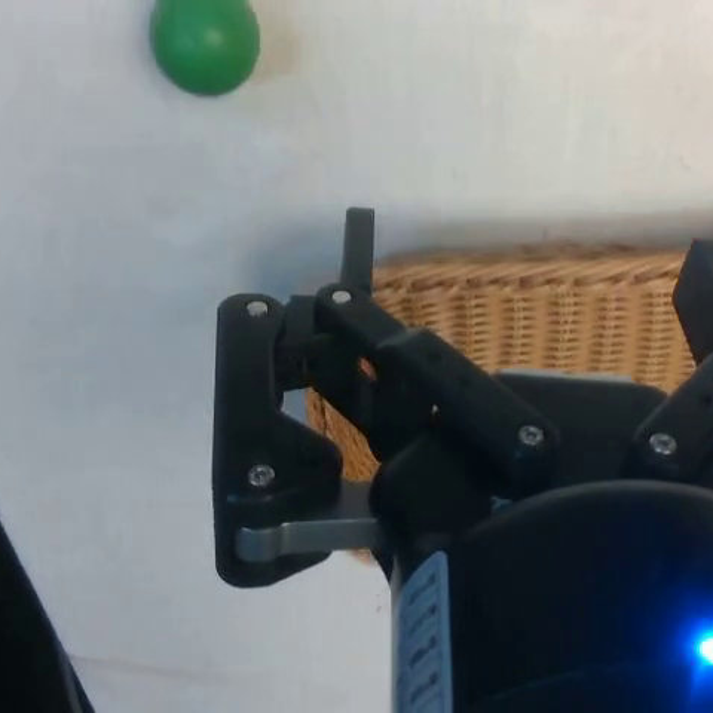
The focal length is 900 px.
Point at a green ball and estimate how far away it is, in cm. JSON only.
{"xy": [205, 42], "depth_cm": 34.1}
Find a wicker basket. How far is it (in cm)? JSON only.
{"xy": [581, 318], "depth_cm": 47.1}
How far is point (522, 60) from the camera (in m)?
0.39
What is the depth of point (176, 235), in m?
0.44
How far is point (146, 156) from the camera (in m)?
0.41
